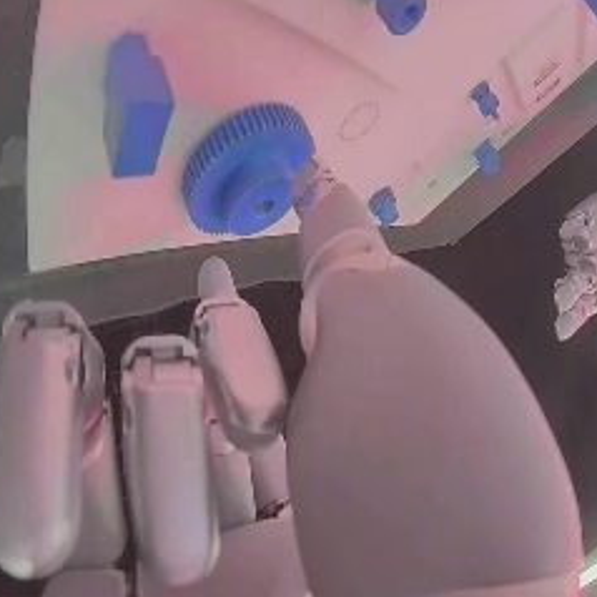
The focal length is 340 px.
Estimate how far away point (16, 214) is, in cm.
9.3
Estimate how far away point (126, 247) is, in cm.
14.5
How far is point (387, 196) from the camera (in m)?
0.25
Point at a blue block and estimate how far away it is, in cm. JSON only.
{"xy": [134, 104], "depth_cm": 6.3}
